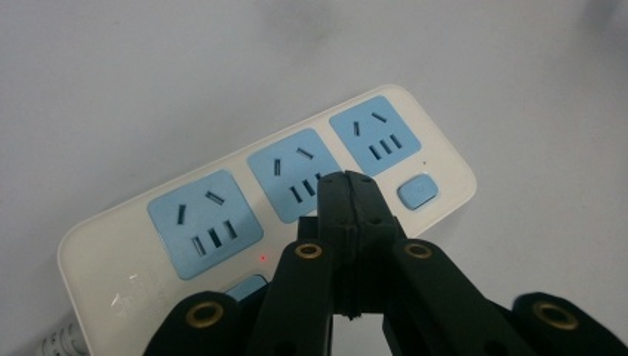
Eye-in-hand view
Please work out how wide the blue button is. Measure in meters.
0.012 metres.
Give me the depth of the power strip. Measure in meters.
0.122 metres.
How far do you reckon the blue button at 416,190 is from the power strip at 199,233, in meters?
0.093 metres.
